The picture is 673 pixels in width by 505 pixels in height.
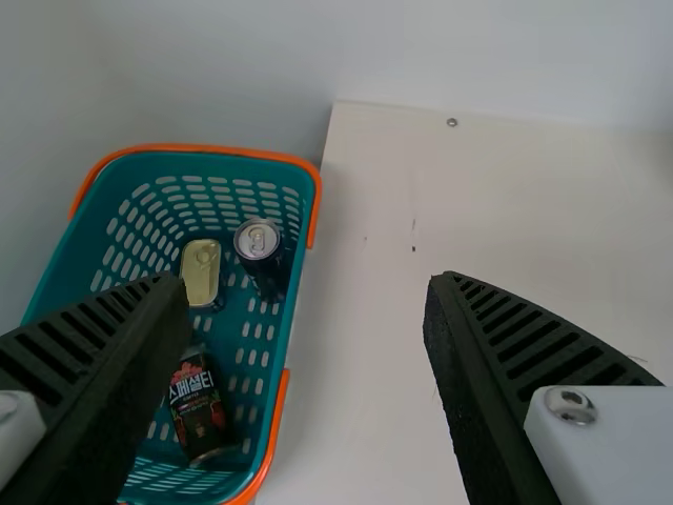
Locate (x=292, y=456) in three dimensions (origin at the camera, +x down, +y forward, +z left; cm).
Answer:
(20.1, 39.0, 4.2)

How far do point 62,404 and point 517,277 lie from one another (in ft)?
1.540

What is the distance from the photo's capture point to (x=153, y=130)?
2.309ft

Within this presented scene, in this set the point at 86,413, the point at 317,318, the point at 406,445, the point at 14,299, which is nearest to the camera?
the point at 86,413

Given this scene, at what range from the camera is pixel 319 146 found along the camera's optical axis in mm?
676

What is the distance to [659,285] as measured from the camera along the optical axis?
1.497ft

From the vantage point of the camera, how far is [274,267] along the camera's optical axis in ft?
1.620

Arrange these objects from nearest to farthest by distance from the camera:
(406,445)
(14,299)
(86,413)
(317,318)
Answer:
(86,413) → (406,445) → (317,318) → (14,299)

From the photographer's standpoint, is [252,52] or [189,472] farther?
[252,52]

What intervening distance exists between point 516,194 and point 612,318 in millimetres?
177

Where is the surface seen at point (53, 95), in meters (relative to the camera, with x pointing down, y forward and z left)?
(-0.192, 0.518, 0.361)

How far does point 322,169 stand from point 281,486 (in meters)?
0.362

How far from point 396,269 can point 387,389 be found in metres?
0.133

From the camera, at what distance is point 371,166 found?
0.539 metres

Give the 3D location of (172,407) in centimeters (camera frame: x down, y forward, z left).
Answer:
(19.0, 47.9, 19.2)

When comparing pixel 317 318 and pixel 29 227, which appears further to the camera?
pixel 29 227

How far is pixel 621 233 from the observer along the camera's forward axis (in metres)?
0.487

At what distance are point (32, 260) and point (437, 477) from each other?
0.552 m

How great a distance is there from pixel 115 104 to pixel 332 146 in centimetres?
34.8

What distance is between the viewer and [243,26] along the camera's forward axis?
0.509 metres

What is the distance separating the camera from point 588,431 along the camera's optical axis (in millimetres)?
61

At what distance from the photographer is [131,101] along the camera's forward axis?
0.649 meters
